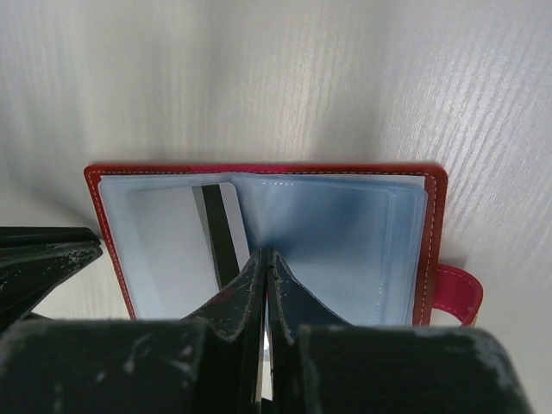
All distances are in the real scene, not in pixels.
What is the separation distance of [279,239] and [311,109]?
5.6 centimetres

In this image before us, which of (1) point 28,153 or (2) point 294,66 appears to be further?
(1) point 28,153

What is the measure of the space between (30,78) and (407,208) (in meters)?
0.17

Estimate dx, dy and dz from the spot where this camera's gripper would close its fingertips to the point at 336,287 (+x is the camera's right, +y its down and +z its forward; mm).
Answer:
(31, 14, 0)

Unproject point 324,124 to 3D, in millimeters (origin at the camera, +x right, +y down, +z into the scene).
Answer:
(18, -32, 125)

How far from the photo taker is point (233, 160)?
0.14 metres

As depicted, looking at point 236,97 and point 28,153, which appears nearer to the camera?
point 236,97

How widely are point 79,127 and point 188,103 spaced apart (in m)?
0.06

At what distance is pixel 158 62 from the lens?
134mm

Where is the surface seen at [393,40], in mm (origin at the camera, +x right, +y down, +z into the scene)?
(38, -55, 109)

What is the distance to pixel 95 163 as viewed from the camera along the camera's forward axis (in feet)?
0.53

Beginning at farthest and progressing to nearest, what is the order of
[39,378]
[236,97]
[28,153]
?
[28,153], [236,97], [39,378]

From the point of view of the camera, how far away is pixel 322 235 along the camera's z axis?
5.56 inches

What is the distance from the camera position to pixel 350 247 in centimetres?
14.0

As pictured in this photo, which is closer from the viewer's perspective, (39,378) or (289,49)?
(39,378)

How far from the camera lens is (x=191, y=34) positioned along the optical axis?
0.13 m

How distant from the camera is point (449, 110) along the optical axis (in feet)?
0.37

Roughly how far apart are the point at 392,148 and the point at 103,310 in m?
0.19

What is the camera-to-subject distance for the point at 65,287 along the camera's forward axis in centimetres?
20.8

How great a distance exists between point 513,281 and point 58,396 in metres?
0.15

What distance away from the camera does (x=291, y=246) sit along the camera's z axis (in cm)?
14.7

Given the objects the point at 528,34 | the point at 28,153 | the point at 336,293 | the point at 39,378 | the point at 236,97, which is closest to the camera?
the point at 39,378

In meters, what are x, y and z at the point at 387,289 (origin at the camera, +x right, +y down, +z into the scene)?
(0.048, 0.034, 0.143)

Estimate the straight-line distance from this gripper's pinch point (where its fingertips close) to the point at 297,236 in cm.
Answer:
1.6

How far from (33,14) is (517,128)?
0.628 feet

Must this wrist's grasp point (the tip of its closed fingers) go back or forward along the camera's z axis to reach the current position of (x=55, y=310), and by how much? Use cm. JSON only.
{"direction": "forward", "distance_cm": 7.2}

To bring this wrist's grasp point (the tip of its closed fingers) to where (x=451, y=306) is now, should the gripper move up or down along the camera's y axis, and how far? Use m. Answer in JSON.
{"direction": "down", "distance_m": 0.020}
